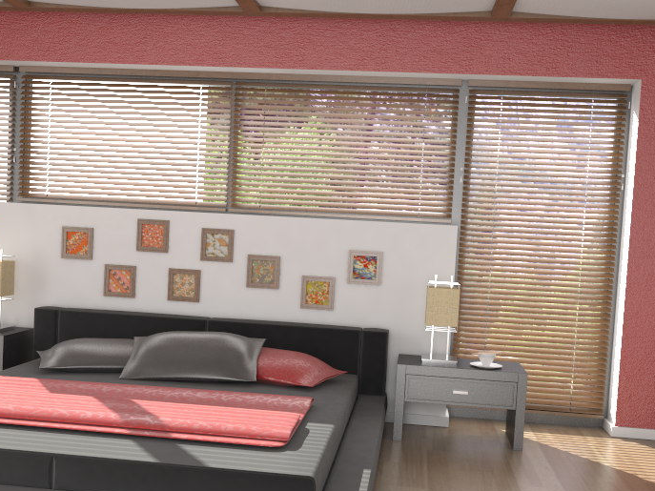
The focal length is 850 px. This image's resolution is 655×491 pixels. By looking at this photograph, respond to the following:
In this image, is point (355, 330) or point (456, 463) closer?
point (456, 463)

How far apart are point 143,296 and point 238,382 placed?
1.13 metres

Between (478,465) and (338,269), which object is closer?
(478,465)

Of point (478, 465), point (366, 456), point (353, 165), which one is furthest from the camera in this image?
point (353, 165)

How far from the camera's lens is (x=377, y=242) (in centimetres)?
506

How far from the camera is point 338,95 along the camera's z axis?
17.8 ft

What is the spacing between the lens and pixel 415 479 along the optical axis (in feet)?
12.8

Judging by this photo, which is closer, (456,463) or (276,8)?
(456,463)

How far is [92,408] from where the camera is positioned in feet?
11.1

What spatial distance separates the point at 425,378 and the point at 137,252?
6.38 ft

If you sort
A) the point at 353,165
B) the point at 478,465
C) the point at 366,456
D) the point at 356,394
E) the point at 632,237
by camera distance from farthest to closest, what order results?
the point at 353,165, the point at 632,237, the point at 356,394, the point at 478,465, the point at 366,456

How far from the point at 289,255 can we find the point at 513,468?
1.82m

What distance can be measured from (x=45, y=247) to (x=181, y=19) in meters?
1.65

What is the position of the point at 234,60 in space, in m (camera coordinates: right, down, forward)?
(-0.58, -1.13, 5.24)

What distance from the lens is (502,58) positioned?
16.6ft

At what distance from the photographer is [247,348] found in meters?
4.49

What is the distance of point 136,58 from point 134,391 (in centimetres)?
234

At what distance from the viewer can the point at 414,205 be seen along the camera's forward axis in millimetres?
5372

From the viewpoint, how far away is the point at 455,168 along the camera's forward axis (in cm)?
531

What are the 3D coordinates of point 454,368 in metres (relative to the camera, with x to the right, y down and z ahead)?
(0.69, 0.67, 4.58)

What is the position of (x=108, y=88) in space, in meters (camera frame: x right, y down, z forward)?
(-1.44, -1.03, 5.57)

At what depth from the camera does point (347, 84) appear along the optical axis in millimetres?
5373

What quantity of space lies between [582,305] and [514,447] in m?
1.17
